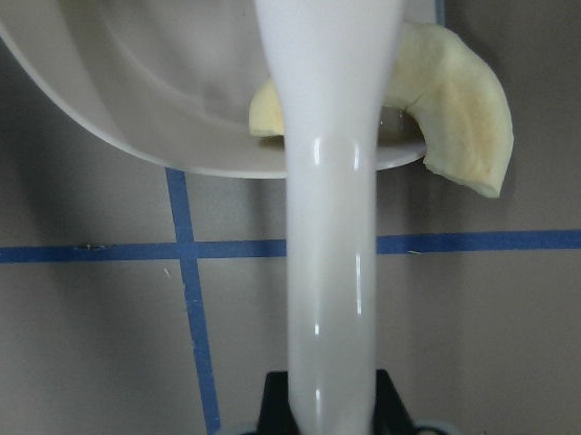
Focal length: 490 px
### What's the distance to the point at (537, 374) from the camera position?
About 10.3 inches

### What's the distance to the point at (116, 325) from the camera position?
About 11.3 inches

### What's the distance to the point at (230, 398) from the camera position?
About 11.6 inches

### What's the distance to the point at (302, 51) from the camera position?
About 4.7 inches

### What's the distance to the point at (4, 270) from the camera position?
About 11.2 inches

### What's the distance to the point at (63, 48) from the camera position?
About 7.5 inches

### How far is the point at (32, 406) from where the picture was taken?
About 12.4 inches

